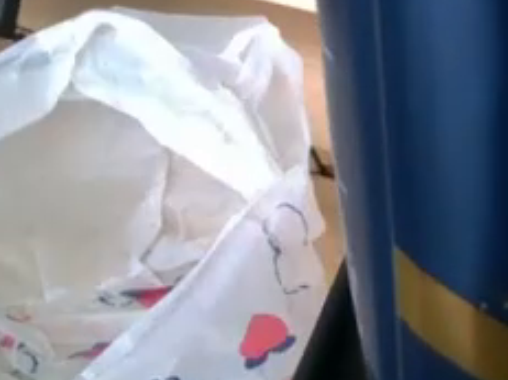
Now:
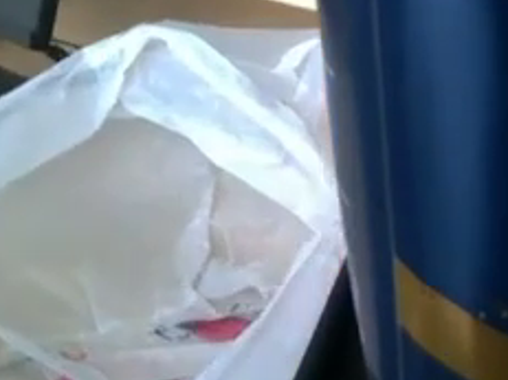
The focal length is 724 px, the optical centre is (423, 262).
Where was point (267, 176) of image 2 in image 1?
[205, 153]
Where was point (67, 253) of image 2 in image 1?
[18, 225]
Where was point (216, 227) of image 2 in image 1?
[169, 206]
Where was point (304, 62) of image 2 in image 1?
[248, 47]
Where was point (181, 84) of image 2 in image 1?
[128, 67]
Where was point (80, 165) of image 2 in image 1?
[31, 142]
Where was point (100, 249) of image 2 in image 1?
[50, 222]
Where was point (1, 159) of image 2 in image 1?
out of view
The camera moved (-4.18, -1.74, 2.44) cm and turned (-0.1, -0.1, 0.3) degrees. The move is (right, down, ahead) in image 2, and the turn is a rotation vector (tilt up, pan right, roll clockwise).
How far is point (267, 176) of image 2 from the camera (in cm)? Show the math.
Same point in image 1: (205, 153)
Lens distortion: small
Without the rotation = (205, 153) rotated by (0.1, 0.1, -0.3) degrees = (206, 153)
Parallax in x = 206 - 267 = -61 px
Pixels from centre = 206 - 423 = -217 px
Depth = (focal length · move right - pixels from centre · move ahead) / parallax = (724 · (-4.18) - (-217) · 2.44) / (-61) = (-3026.32 - (-529.48)) / (-61) = -2496.84 / (-61) = 40.9 cm
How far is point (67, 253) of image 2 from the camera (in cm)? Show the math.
Same point in image 1: (18, 225)
Lens distortion: small
Without the rotation = (18, 225) rotated by (0.1, 0.1, -0.3) degrees = (19, 226)
Parallax in x = 19 - 67 = -48 px
Pixels from centre = 19 - 423 = -404 px
Depth = (focal length · move right - pixels from centre · move ahead) / parallax = (724 · (-4.18) - (-404) · 2.44) / (-48) = (-3026.32 - (-985.76)) / (-48) = -2040.56 / (-48) = 42.5 cm
